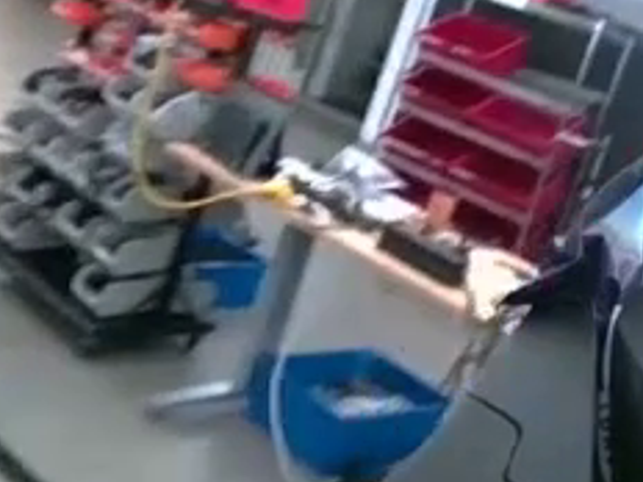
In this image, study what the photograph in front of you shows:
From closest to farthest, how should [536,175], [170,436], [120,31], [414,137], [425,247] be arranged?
1. [425,247]
2. [170,436]
3. [120,31]
4. [536,175]
5. [414,137]

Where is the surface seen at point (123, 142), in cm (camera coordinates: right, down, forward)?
(-68.3, -35.7, 340.2)

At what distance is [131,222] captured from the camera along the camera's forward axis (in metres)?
3.458

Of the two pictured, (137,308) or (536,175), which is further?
(536,175)

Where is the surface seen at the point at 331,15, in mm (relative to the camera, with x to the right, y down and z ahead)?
(77, -1537, 6145)

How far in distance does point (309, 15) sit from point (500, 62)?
2736 mm

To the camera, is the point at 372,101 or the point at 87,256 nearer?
the point at 87,256

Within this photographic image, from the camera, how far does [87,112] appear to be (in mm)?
3607

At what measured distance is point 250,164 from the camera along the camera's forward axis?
301.4 centimetres

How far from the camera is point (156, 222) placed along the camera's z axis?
3504 mm

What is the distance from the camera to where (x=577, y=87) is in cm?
551.8

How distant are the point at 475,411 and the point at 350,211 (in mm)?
2825

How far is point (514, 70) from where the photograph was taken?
5.782 meters

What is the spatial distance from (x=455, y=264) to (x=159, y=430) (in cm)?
121.1

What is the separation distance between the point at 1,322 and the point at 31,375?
39.2cm

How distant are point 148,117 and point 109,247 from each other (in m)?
0.518

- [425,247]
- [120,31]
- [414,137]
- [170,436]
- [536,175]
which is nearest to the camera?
[425,247]

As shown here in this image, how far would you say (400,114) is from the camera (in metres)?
6.152

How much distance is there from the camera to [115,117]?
3481mm

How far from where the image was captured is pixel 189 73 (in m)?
3.301

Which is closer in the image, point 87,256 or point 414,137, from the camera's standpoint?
point 87,256

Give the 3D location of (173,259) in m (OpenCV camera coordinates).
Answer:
(-0.537, 0.062, 3.609)

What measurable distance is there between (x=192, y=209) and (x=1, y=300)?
924 mm
